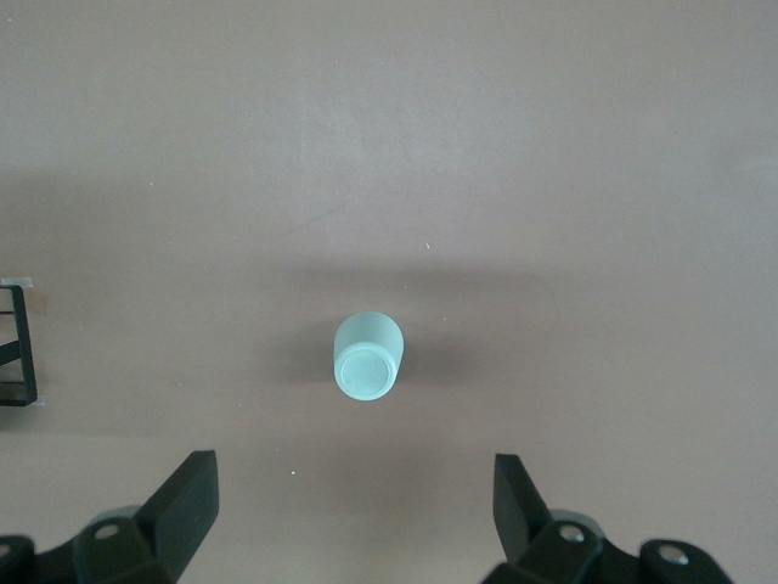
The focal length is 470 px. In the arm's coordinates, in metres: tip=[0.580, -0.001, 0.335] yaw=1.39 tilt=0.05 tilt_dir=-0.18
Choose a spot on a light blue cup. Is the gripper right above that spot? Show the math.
Light blue cup: pixel (368, 340)
Where the gripper would land: (378, 298)
Offset right in the picture ~ -0.008 m
Offset up in the picture ~ -0.025 m
Picture right, in the arm's axes = (cos(yaw), sin(yaw)) = (cos(1.39), sin(1.39)) = (0.180, 0.984)
Picture up, in the arm's axes = (-sin(yaw), cos(yaw)) = (-0.984, 0.180)
Move = offset right * picture right + offset up * picture up = -0.008 * (0.180, 0.984) + (-0.025) * (-0.984, 0.180) = (0.023, -0.012) m
Target = tip + move = (0.580, -0.001) + (0.023, -0.012) = (0.603, -0.013) m
Distance to move = sqrt(0.023**2 + (-0.012)**2) = 0.026 m
Lined up (within 0.02 m)? 0.026 >= 0.02, so no
